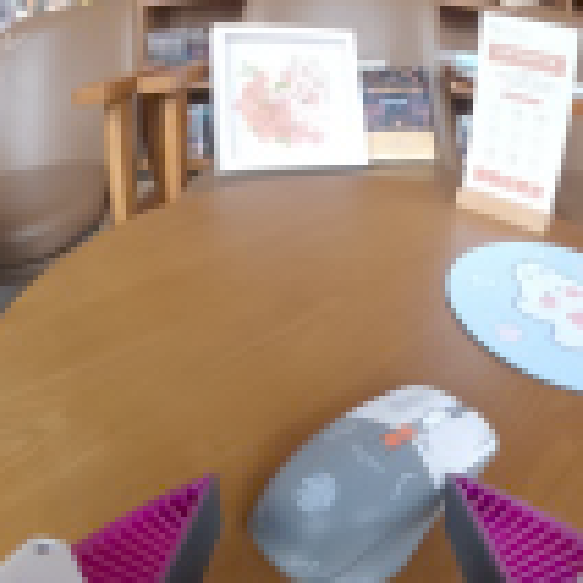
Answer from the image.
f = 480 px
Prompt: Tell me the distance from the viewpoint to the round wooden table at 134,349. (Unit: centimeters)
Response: around 30.5 centimeters

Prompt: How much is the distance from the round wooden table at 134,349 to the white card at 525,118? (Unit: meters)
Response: around 0.409 meters

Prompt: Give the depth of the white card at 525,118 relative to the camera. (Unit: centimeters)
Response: around 41.6 centimeters

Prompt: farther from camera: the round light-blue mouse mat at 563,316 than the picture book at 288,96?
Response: no

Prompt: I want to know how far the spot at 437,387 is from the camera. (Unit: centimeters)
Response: around 27.1 centimeters

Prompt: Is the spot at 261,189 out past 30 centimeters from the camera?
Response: yes

